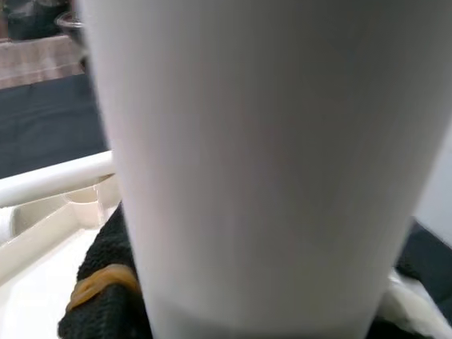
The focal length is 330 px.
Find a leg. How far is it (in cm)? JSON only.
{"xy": [264, 144], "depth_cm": 4.7}
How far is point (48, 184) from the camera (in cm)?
35.3
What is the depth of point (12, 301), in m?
0.276
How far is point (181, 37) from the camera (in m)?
0.043
